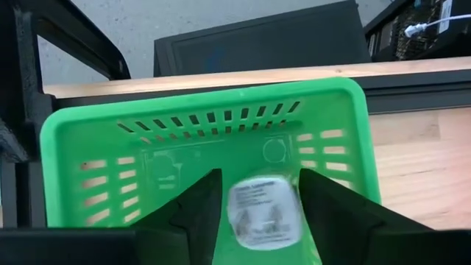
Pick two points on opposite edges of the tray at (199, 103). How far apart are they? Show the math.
True size ≈ 11.2 cm
Edge pixels: (44, 169), (370, 138)
Apparent size = √((370 − 44)² + (169 − 138)²) = 327 px
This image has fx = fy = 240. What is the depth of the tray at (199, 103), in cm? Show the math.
Distance = focal length × true size ÷ apparent size = 240 × 11.2 ÷ 327 = 8.2 cm
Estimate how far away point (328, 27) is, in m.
0.508
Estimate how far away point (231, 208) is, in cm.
9.9
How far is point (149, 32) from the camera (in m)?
0.993
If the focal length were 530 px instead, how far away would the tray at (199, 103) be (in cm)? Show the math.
Distance = focal length × true size ÷ apparent size = 530 × 11.2 ÷ 327 = 18.2 cm
